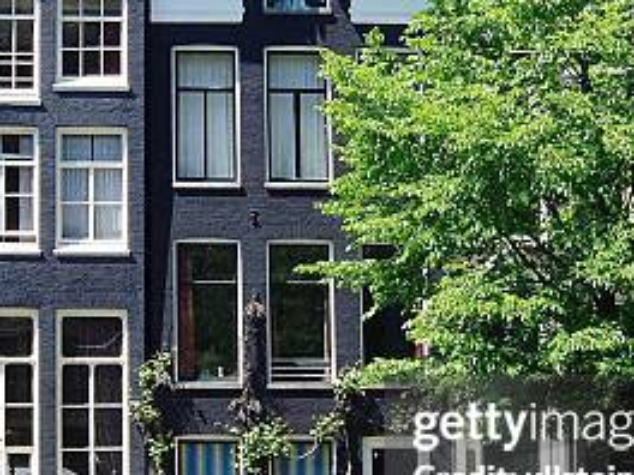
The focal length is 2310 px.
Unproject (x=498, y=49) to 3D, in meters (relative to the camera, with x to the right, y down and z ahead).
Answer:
(2.93, -3.05, 37.51)

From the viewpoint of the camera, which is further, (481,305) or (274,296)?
(274,296)

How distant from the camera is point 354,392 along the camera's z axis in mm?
43633

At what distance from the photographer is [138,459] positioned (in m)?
43.6

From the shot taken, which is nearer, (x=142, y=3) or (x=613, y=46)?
(x=613, y=46)

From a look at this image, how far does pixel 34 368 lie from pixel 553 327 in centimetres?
1136

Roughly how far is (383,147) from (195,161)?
833 centimetres

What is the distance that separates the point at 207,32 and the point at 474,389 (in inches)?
433

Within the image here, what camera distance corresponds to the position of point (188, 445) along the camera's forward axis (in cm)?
4397

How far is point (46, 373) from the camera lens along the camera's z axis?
43.6 m

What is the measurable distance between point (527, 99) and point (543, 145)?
1197 mm

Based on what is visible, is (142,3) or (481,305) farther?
(142,3)

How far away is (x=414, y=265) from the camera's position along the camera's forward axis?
37588 mm

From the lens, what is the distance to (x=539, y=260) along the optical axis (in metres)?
37.5

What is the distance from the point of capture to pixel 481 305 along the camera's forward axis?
3589 centimetres

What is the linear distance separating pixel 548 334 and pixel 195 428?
949 cm

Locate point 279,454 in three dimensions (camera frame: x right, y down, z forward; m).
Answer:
(-0.70, 4.11, 43.61)

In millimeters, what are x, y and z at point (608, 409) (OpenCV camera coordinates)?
(4660, 2744, 37024)

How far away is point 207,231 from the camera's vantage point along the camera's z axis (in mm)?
44494

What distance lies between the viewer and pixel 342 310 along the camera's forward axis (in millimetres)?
44550

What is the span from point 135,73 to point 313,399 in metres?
7.13
